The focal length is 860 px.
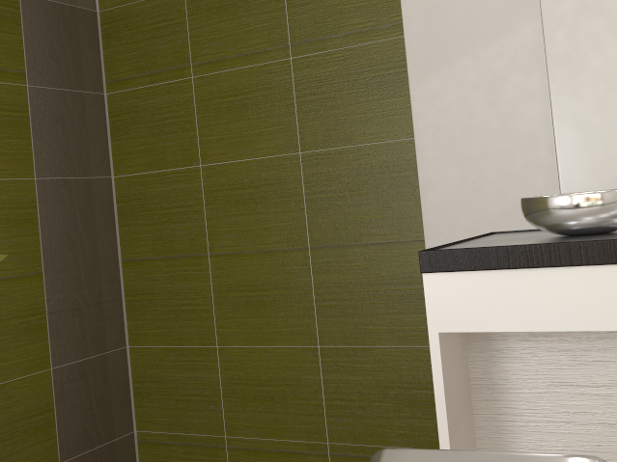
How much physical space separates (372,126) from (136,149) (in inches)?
48.4

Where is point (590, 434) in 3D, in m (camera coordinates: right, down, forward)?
(0.67, 0.49, 2.13)

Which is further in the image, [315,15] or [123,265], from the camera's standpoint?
[123,265]

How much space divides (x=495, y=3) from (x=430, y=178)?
0.72 metres

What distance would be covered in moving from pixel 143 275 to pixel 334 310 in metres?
1.02

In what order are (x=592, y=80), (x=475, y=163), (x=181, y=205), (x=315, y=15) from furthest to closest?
(x=181, y=205) > (x=315, y=15) > (x=475, y=163) > (x=592, y=80)

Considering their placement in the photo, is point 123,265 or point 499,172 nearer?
point 499,172

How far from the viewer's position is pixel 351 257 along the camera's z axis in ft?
11.9

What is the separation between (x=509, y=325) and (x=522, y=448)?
0.40 meters

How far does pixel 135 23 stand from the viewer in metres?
4.05

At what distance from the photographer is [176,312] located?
4.06 m

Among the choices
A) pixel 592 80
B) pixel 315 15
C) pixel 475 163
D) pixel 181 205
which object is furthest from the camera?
pixel 181 205

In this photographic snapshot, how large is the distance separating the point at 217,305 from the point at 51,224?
84cm

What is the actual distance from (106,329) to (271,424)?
2.99 ft

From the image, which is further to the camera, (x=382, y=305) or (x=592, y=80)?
(x=382, y=305)

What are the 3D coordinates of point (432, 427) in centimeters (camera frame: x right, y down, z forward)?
(49, 79, 352)

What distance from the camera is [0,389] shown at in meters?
3.46

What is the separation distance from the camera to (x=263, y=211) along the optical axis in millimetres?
3806

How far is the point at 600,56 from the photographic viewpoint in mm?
3140

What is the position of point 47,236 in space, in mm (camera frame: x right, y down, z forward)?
(-1159, 27, 3751)

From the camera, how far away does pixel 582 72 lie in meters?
3.17

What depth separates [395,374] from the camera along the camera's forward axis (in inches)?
141

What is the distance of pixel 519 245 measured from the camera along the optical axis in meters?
1.96
